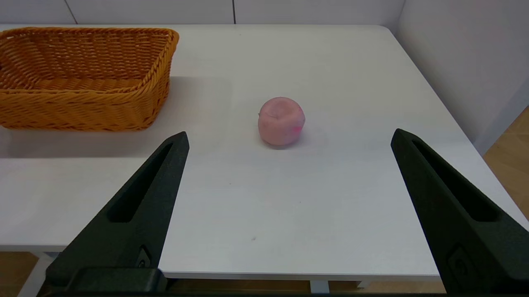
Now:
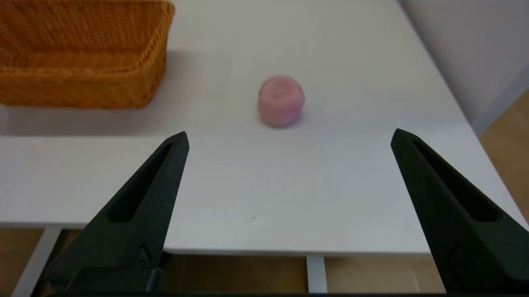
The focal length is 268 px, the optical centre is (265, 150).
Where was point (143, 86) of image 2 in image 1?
[145, 108]
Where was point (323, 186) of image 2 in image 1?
[326, 206]
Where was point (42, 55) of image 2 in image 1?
[49, 81]
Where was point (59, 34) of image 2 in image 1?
[67, 62]
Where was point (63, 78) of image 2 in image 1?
[67, 98]
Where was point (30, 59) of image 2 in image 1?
[37, 85]
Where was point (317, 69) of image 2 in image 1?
[317, 93]
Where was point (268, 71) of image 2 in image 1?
[269, 95]
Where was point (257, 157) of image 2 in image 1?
[258, 177]
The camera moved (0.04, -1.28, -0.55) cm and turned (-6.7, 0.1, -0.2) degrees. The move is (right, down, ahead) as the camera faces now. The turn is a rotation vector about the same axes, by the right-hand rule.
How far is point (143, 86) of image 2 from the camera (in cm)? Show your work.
Same point in image 1: (145, 108)
Lens distortion: small
Without the rotation = (145, 108) rotated by (6.7, -0.1, 0.2) degrees = (142, 75)
Parallax in y = 75 - 86 = -11 px
Pixels from centre = 75 - 150 = -75 px
Depth = (focal length * move down - pixels from centre * move ahead) / parallax = (268 * (-1.28) - (-75) * (-0.55)) / (-11) = (-343.04 - 41.25) / (-11) = -384.29 / (-11) = 34.9 cm
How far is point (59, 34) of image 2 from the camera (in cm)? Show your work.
Same point in image 1: (67, 62)
Lens distortion: small
Without the rotation = (67, 62) rotated by (6.7, -0.1, 0.2) degrees = (57, 25)
Parallax in y = 25 - 34 = -9 px, too small to triangulate
Estimated depth ~ 43.2 cm
